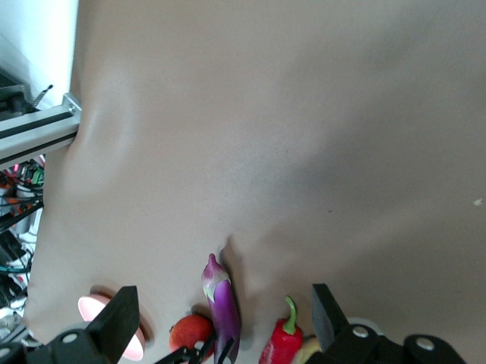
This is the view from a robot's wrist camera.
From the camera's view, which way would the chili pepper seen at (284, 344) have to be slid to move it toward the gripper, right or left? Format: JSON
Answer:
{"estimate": "left"}
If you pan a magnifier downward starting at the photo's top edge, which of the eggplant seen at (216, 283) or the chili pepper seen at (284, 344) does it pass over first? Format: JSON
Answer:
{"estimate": "the eggplant"}
